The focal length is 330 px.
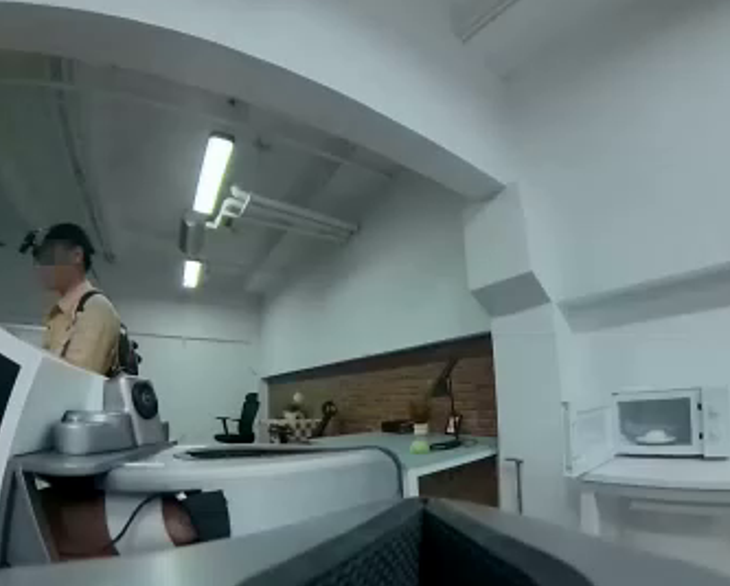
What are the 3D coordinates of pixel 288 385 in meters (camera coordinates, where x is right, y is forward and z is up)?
(-1.232, 5.126, -1.414)

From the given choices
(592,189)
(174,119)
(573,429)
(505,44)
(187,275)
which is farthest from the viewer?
(187,275)

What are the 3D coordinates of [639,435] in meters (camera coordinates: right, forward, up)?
(1.033, 0.917, -0.528)

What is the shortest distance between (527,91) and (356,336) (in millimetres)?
2493

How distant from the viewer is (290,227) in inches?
142.27

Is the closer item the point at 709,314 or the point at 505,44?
the point at 709,314

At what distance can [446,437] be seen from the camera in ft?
6.23

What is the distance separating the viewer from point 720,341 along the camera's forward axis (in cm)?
88.5

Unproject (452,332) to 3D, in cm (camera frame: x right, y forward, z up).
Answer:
(58.0, 214.5, -25.8)

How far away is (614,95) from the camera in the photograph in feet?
4.38

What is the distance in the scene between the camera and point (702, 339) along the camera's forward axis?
0.95 meters

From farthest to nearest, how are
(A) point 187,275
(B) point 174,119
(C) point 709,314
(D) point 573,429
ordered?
(A) point 187,275
(B) point 174,119
(C) point 709,314
(D) point 573,429

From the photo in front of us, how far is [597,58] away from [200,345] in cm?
630.4

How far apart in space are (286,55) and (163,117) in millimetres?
2110

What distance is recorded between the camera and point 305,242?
457.5 centimetres

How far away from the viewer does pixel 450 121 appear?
1632 mm

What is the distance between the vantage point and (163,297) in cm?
555.9

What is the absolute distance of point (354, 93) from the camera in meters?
1.37

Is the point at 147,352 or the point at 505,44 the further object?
the point at 147,352

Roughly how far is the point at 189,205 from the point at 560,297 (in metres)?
4.04

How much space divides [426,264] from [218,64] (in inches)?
71.65

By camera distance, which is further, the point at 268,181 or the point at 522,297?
the point at 268,181

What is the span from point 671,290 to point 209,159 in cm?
320.3
